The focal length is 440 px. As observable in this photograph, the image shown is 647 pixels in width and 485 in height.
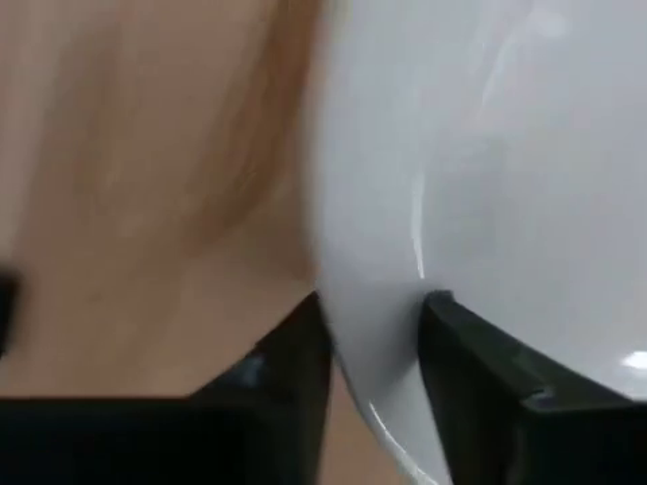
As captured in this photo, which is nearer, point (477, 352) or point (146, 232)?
point (477, 352)

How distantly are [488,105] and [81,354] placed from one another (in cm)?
11.0

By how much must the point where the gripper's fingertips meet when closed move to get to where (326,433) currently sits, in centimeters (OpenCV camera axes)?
(-1.1, 3.6, 1.6)

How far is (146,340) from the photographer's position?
0.108 m

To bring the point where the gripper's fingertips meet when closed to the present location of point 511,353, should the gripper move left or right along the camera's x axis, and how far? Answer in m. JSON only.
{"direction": "right", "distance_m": 0.019}

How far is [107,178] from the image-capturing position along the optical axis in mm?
92

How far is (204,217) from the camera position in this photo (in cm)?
9.8

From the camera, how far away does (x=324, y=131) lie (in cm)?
7.8

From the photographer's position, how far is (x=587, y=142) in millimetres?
99

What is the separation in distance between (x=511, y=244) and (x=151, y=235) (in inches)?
3.26

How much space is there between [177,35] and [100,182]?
3.4 cm

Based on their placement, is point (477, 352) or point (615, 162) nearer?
point (477, 352)

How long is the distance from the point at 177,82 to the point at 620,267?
11.5cm

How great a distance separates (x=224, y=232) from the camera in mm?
99

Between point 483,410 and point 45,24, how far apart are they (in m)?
0.102

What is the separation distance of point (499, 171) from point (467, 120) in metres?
0.014

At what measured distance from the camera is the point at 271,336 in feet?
0.259

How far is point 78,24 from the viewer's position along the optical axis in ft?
0.266

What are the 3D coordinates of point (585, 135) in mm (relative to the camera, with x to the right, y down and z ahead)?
(60, -25, 99)

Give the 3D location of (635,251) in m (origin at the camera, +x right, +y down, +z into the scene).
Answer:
(0.081, 0.002, 0.111)

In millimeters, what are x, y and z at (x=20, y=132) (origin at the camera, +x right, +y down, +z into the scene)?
(-59, -22, 86)

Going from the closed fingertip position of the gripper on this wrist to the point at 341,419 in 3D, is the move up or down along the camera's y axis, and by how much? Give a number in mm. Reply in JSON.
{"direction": "down", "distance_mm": 31}

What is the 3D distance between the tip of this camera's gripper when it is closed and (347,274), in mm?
28

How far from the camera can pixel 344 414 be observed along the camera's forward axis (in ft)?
0.400

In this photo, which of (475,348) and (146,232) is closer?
(475,348)
